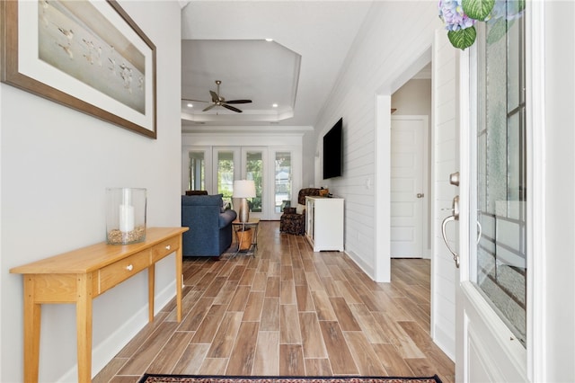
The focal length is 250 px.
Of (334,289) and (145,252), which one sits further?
(334,289)

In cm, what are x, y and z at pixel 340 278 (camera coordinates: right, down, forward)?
(62, 102, 297)

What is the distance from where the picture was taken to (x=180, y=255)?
1.99 meters

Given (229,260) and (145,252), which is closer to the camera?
(145,252)

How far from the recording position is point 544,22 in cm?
44

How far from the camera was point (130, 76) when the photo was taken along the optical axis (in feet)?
5.91

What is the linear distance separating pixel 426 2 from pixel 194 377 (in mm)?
2880

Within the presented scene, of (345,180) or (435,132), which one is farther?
(345,180)

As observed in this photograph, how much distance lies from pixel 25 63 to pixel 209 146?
7.53 meters

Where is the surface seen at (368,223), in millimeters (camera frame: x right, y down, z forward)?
(992, 389, 3074)

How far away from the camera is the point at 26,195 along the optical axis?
3.52 ft

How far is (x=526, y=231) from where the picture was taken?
50 cm

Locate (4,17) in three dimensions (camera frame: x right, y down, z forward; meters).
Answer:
(-1.11, -0.68, 0.99)

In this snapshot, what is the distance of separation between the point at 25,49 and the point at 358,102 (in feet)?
10.6

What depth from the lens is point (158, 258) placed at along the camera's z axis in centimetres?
164

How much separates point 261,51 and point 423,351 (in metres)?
4.27

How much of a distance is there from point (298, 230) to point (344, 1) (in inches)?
169

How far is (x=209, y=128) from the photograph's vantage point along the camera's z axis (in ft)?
26.2

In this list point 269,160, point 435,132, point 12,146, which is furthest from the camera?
point 269,160

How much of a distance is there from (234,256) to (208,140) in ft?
18.1

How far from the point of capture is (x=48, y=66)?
117 centimetres

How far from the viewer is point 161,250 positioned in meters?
1.68

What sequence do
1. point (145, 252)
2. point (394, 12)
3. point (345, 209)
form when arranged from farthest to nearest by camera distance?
point (345, 209)
point (394, 12)
point (145, 252)
